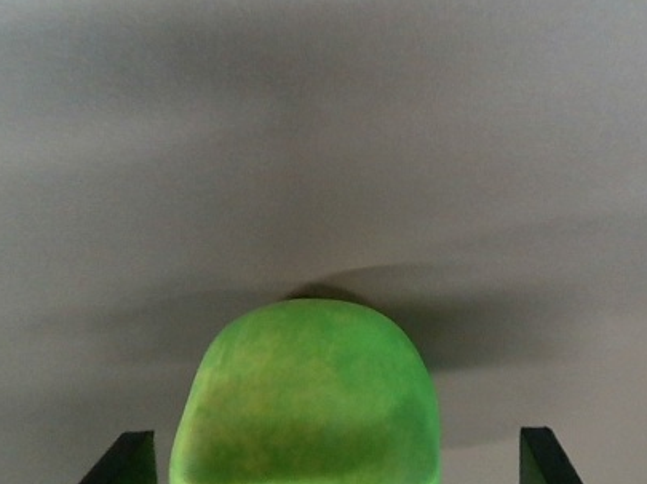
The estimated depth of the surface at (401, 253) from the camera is 0.198 m.
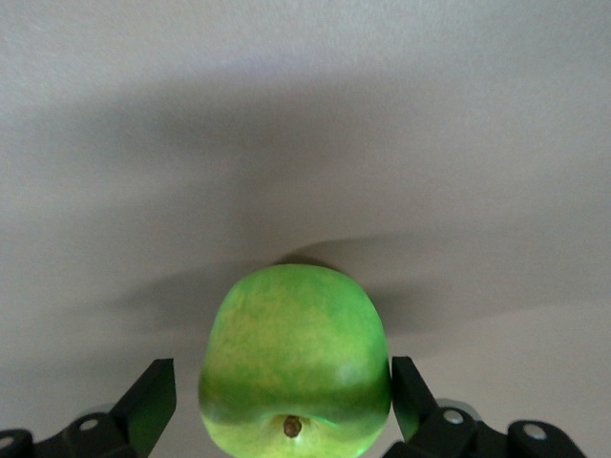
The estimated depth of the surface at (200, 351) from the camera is 0.204 m.
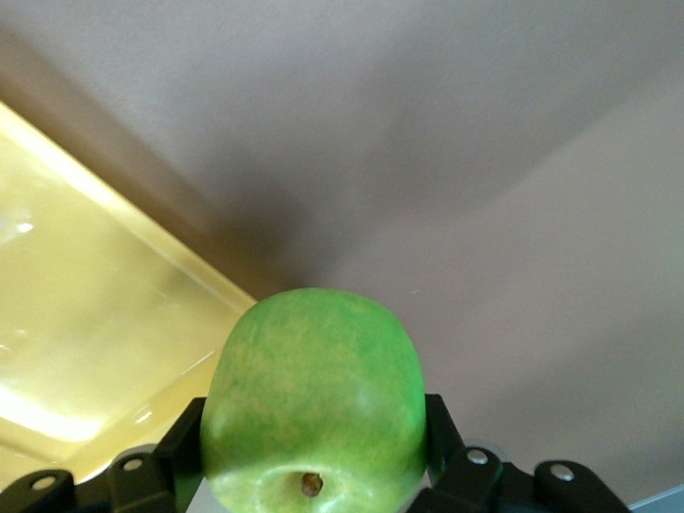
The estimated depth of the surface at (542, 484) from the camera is 0.098 m.
